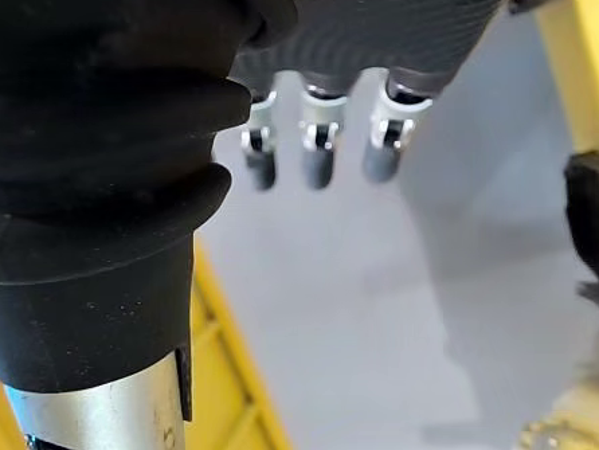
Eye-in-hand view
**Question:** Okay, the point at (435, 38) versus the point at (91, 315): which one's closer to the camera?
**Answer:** It looks like the point at (91, 315) is nearer.

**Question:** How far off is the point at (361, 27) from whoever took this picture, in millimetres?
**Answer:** The point at (361, 27) sits about 82 mm away.

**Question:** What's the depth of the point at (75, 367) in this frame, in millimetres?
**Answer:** Around 67 mm.

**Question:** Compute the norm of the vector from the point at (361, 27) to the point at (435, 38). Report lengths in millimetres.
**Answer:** ~16 mm

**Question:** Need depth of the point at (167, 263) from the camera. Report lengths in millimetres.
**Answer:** Approximately 67 mm.

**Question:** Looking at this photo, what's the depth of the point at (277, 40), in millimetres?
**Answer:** 67 mm or so.

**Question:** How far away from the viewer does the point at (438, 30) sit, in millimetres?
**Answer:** Roughly 84 mm from the viewpoint.

